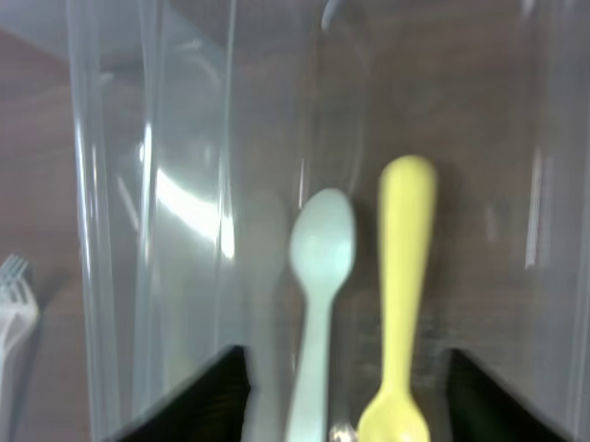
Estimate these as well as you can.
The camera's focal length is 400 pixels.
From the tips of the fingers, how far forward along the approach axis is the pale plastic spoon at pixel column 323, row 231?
About 10.7 cm.

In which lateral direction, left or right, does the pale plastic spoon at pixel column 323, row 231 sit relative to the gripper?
Left.

